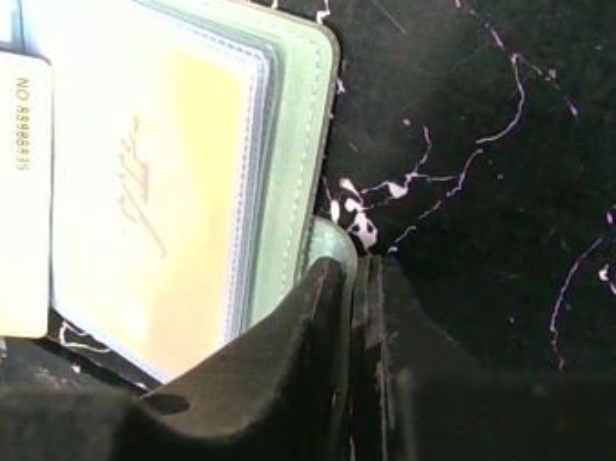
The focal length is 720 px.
Question: What distance is the point at x=241, y=237 from the camera at? Report lengths in centimeters. Digits only.
Answer: 15.6

Question: Is the point at x=387, y=161 set back farther from the camera than the point at x=66, y=172? Yes or no?
Answer: No

Question: Estimate depth: the point at x=141, y=305. Report lengths in centimeters. Digits only.
Answer: 18.2

Question: Does the point at x=108, y=92 lie beyond 10 centimetres of the camera? Yes or no?
Answer: Yes

Question: From this vantage point, how far off is the point at x=454, y=121? Report lengths in centimeters. Digits only.
Answer: 12.7

Question: What's the spatial distance between the point at x=454, y=121 and the point at x=387, y=161? Report lengths in centimeters. Digits only.
Answer: 1.7

